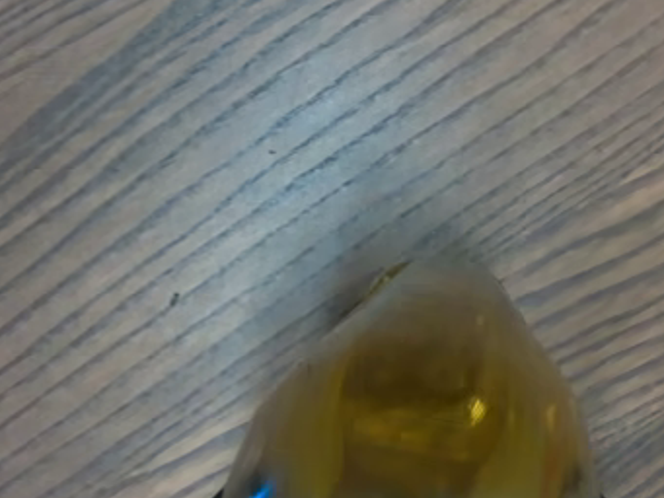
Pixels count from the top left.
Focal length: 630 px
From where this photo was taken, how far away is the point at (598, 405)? 193 millimeters, roughly.
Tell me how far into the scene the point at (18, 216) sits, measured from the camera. About 203 millimeters.
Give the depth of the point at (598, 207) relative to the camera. Estimated at 193 millimeters.
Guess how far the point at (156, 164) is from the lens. Looks like 200 millimeters.
